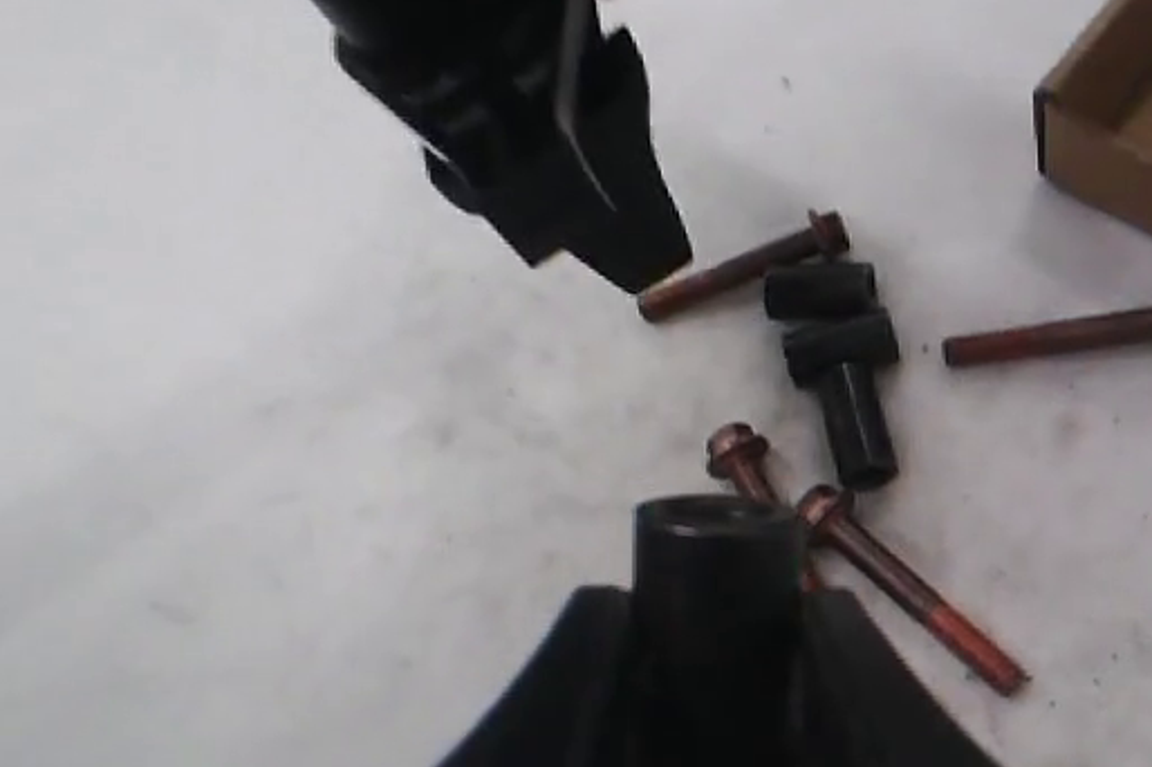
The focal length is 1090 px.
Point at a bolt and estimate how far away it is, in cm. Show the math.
Position in the image: (823, 507)
Edges: (808, 491), (1008, 694)
Size in the image = √((1008 - 808)² + (694 - 491)²) = 285 px
True size ≈ 7.5 cm
Distance from the camera = focal length · true size / size in the image = 1090 · 7.5 / 285 = 28.7 cm
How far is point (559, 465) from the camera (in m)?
0.359
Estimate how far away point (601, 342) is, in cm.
37.7
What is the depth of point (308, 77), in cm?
48.3
